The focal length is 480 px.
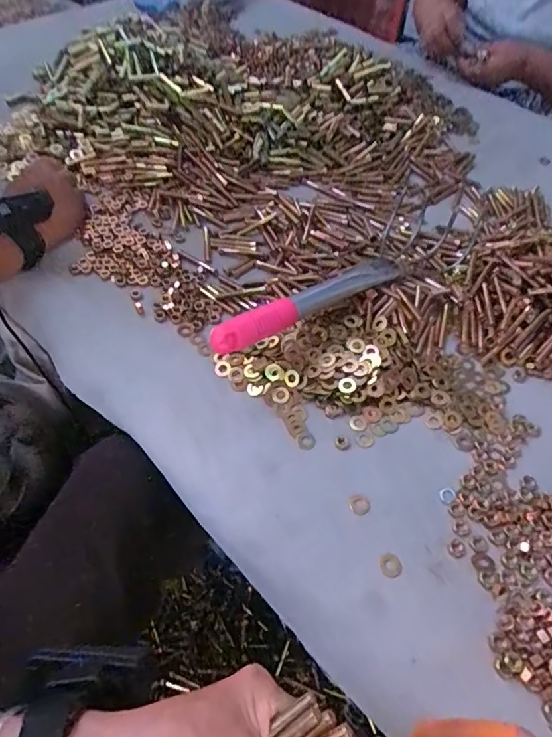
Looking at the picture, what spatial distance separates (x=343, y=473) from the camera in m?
0.43

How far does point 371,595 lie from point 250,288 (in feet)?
1.13

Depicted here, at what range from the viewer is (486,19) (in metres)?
0.99

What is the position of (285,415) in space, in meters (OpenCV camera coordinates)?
(0.009, 0.046, 0.464)

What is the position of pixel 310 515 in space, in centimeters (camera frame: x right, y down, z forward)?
(2.9, 12.3, 39.9)

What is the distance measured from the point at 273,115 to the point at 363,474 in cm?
56.4

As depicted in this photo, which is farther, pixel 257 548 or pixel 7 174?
pixel 7 174

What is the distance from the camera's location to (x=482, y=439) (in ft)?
1.47

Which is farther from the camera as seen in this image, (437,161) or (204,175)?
(437,161)

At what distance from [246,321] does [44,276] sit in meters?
0.31

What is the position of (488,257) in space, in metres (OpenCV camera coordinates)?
(0.245, -0.127, 0.549)

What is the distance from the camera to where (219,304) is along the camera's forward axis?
0.55 metres

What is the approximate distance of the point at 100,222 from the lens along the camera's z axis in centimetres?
63.8

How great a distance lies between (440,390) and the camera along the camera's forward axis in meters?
0.48

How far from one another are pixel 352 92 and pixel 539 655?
77.8 centimetres

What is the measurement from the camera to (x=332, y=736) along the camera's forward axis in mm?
240

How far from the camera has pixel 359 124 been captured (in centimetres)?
74.8

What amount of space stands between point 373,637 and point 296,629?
66 millimetres

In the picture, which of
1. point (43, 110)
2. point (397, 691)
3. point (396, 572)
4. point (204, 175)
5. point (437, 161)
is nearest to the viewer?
point (397, 691)

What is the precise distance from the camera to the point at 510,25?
3.197ft

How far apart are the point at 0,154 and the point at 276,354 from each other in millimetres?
646

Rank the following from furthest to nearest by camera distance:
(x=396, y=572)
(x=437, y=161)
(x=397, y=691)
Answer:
(x=437, y=161), (x=396, y=572), (x=397, y=691)
